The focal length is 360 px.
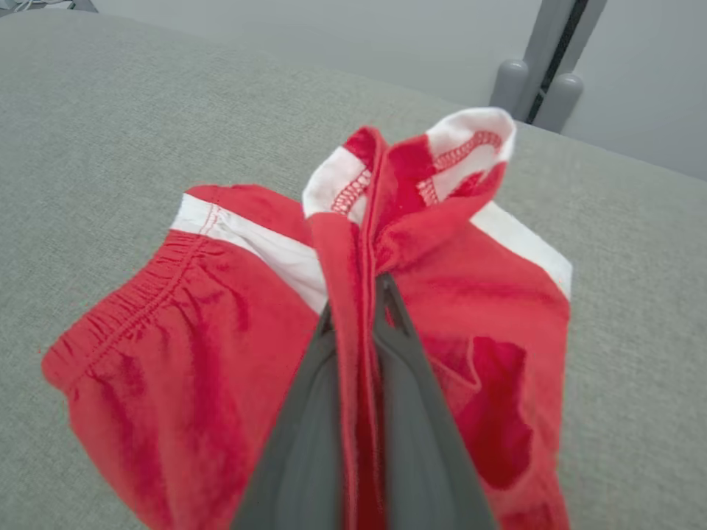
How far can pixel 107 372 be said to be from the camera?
13.4 cm

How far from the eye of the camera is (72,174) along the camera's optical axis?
243mm

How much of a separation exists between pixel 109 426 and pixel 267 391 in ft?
0.184

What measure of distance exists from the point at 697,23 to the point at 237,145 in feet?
1.515

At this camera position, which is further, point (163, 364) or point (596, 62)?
point (596, 62)

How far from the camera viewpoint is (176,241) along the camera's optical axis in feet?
0.535

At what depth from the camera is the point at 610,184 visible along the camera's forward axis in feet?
0.721

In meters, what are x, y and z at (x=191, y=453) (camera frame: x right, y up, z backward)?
(-0.055, -0.064, -0.123)

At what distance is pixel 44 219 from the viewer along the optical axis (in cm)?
22.5

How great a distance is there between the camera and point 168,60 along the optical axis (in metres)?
0.314

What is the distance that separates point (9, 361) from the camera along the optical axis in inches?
7.29

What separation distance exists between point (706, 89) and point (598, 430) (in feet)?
1.478

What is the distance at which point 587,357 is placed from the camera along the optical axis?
16.2 cm

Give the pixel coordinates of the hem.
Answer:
[414,163]

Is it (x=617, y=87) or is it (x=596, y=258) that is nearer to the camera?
(x=596, y=258)

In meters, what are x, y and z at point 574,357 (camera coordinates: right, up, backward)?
(0.104, -0.043, -0.163)

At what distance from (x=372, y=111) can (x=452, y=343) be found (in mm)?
199

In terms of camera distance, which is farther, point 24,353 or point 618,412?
point 24,353
